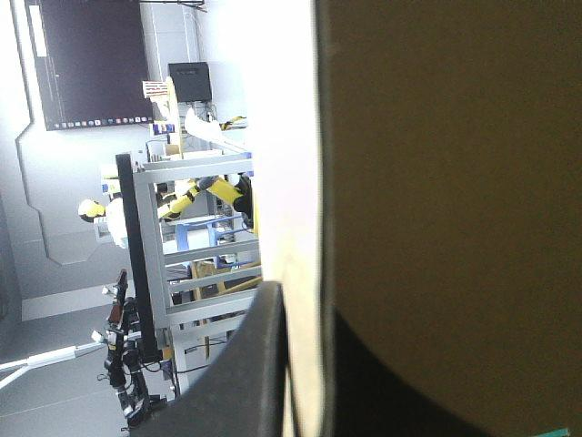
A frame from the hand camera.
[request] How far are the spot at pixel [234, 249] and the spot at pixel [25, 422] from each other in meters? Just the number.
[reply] 2.19
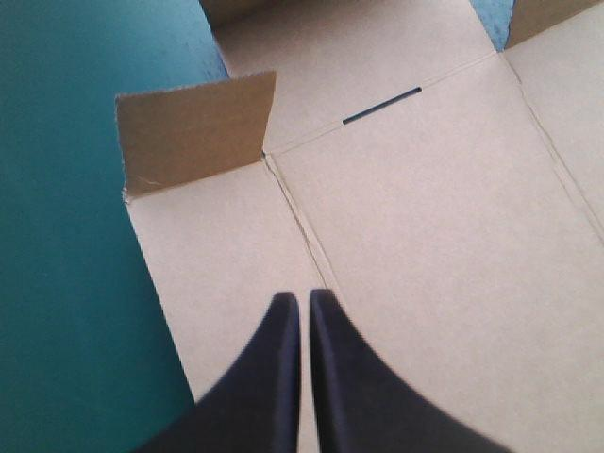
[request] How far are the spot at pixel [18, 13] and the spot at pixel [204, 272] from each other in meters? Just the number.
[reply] 0.26
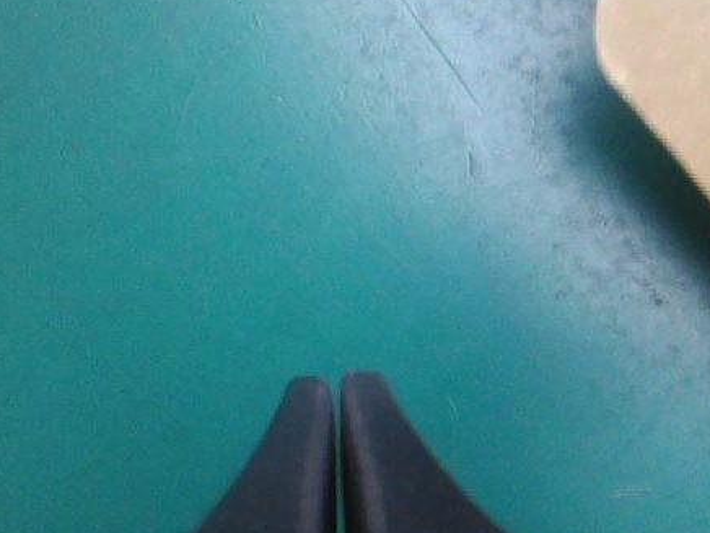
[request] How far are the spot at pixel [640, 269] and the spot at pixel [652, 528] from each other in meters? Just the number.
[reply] 0.07
